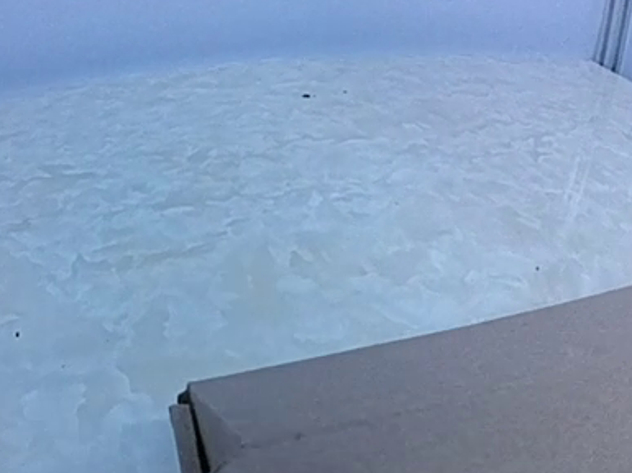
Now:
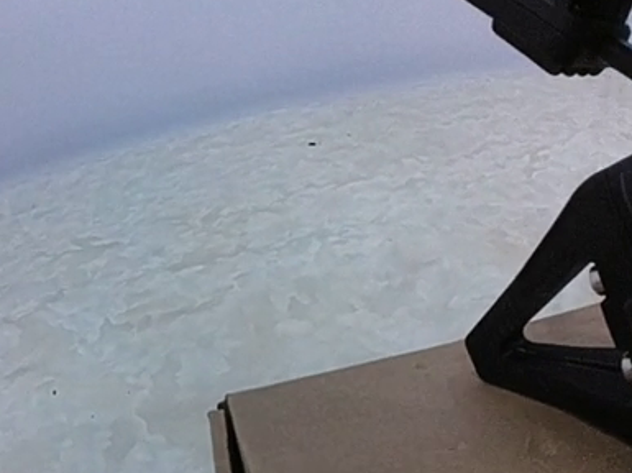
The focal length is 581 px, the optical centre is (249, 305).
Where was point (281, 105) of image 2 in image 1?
[269, 55]
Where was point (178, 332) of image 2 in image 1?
[164, 277]
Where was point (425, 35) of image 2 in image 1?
[427, 5]
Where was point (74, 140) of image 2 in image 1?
[47, 64]
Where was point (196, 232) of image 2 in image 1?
[182, 171]
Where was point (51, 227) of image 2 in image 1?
[17, 151]
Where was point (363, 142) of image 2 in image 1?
[361, 101]
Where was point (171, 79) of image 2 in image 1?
[159, 12]
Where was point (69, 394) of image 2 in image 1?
[35, 338]
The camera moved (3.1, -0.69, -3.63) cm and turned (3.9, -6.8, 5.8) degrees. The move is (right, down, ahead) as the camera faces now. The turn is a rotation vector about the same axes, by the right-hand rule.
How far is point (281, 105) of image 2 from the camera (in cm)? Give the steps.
In image 1: (269, 55)
Lens distortion: too large to triangulate
Depth by eye ≈ 64.4 cm
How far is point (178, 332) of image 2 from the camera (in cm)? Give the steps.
In image 1: (164, 277)
Lens distortion: small
Corrected for the turn = (164, 277) rotated by (-3.9, 6.8, -5.8) degrees = (233, 322)
Disparity in x = 233 - 178 = 55 px
Pixels from centre = 233 - 249 = -16 px
Depth = (focal length * move right - pixels from centre * move ahead) / disparity = (581 * 3.1 - (-16) * (-3.63)) / 55 = (1801.1 - 58.08) / 55 = 1743.02 / 55 = 31.7 cm
